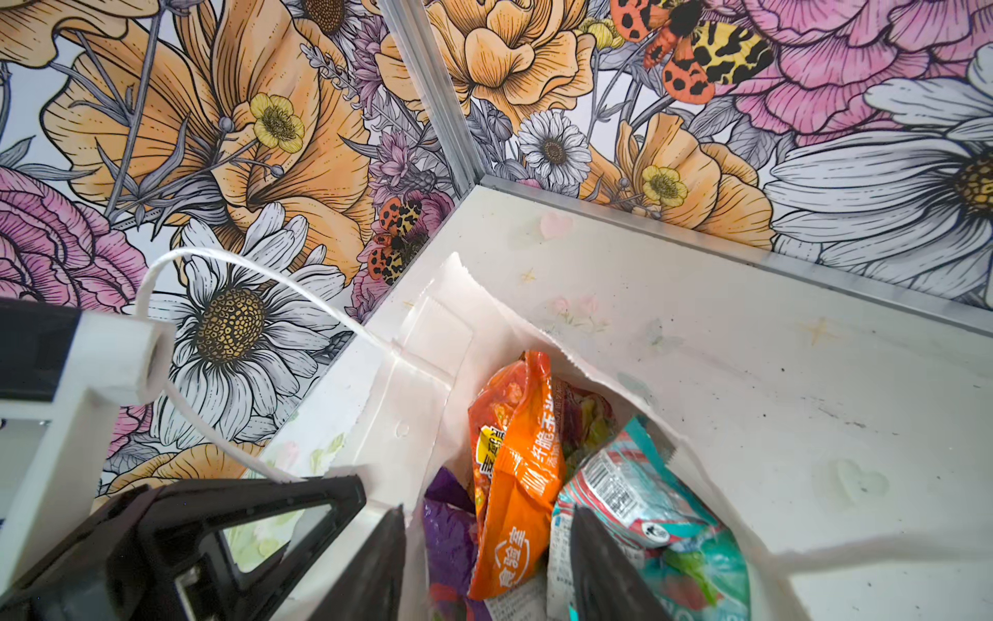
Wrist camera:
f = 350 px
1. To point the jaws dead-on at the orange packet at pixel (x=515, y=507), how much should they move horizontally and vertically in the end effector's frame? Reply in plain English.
Aligning the claw with the orange packet at pixel (x=515, y=507) in the tool frame takes 1.7 cm right and 7.2 cm down.
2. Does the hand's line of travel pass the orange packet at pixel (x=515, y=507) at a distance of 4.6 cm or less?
no
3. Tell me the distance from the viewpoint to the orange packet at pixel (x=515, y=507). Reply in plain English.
The orange packet at pixel (x=515, y=507) lies at roughly 18.1 cm from the camera.
